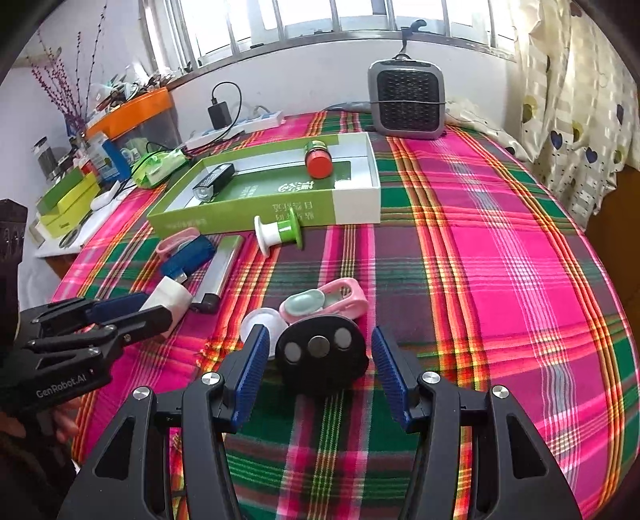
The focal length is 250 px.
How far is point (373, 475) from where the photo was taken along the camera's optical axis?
0.271ft

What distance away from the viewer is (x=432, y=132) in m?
0.304

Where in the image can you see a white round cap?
(261, 319)

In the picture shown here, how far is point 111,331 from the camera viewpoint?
0.098 m

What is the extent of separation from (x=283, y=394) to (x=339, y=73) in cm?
64.6

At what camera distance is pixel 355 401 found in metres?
0.111

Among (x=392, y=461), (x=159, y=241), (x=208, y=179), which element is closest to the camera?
(x=392, y=461)

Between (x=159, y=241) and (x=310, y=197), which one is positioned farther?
(x=159, y=241)

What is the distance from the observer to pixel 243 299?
0.548ft

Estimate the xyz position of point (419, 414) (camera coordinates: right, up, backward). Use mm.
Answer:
(32, -46, -63)

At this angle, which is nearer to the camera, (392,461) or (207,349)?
(392,461)

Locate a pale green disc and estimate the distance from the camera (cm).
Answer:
[305,303], 13.2 cm

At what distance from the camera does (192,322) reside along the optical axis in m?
0.160

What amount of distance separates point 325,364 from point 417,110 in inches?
14.01

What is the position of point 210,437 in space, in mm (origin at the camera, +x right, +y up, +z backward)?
(-29, -45, -49)

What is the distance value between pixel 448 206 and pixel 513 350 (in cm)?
14.4

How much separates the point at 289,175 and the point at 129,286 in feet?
0.729

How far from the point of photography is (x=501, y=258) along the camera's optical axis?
153mm

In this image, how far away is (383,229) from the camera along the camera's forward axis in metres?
0.194

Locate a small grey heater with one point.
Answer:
[406,100]
